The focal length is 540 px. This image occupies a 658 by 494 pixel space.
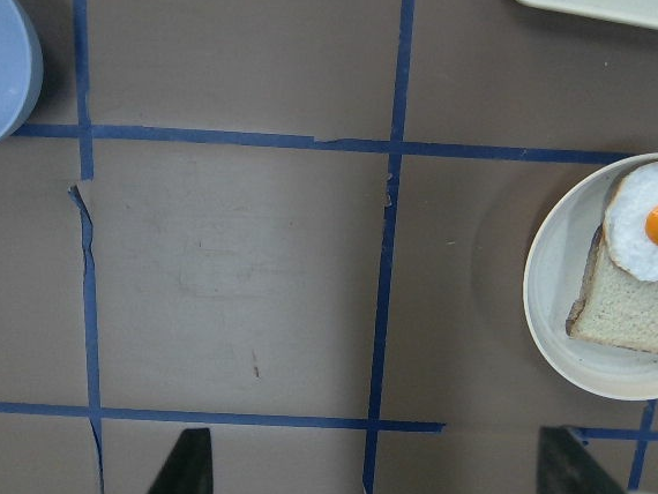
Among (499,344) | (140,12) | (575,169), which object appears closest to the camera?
(140,12)

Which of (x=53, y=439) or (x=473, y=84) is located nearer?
(x=473, y=84)

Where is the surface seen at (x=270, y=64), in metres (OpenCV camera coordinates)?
(-0.044, -0.137, 0.402)

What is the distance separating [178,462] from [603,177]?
0.38 metres

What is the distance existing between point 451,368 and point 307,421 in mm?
132

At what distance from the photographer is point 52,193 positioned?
0.42 meters

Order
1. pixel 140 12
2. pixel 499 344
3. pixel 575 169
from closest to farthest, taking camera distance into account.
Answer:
pixel 140 12 < pixel 575 169 < pixel 499 344

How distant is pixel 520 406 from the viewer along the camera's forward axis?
0.46 meters

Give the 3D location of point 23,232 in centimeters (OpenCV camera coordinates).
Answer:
(-24.3, -1.1, 42.6)

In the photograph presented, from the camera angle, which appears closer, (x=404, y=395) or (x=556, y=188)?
(x=556, y=188)

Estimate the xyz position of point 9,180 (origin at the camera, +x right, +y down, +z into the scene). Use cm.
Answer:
(-24.9, -5.2, 41.7)

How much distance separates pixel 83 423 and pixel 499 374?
14.16 inches

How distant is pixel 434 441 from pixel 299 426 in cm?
11.9

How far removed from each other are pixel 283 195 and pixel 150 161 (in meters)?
0.11

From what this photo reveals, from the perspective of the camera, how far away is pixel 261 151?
416mm

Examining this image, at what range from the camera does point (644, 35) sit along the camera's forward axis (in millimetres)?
402

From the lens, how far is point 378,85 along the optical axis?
40.7 cm

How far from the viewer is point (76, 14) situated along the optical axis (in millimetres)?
393

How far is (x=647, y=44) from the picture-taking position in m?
0.40

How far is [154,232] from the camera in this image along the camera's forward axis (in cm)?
42.8

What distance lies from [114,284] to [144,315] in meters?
0.04

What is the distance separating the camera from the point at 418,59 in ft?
1.32

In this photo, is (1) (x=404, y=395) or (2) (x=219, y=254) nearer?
(2) (x=219, y=254)
